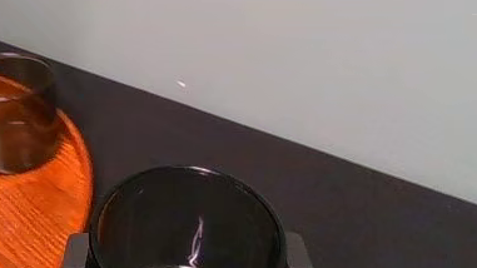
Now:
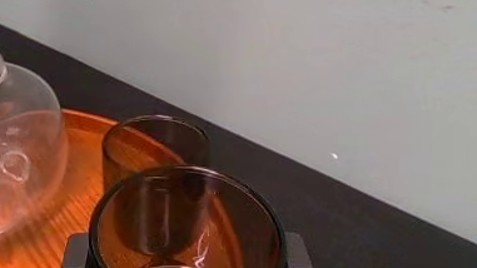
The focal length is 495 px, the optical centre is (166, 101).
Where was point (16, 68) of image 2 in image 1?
out of view
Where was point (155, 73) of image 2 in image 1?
[22, 27]
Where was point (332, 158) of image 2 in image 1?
[180, 86]
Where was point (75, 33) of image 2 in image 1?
out of view
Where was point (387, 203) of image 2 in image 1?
[224, 118]
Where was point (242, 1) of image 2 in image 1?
out of view
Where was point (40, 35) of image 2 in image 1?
out of view
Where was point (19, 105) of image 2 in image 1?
out of view
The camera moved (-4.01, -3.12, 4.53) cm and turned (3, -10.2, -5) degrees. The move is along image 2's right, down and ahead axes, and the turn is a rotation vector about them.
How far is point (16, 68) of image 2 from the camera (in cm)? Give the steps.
In image 1: out of view, so can't triangulate
Depth by eye ≈ 33.8 cm
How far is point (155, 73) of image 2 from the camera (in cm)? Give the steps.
In image 1: (22, 27)
Lens distortion: small
Corrected for the turn = (22, 27) rotated by (-3, 10.2, 5) degrees = (120, 47)
Shift in x = 120 − 155 = -35 px
Pixels from centre = 120 − 166 = -46 px
Depth = (focal length × move right − pixels from centre × move ahead) / shift = (495 × (-4.01) − (-46) × 4.53) / (-35) = (-1984.95 − (-208.38)) / (-35) = -1776.57 / (-35) = 50.8 cm
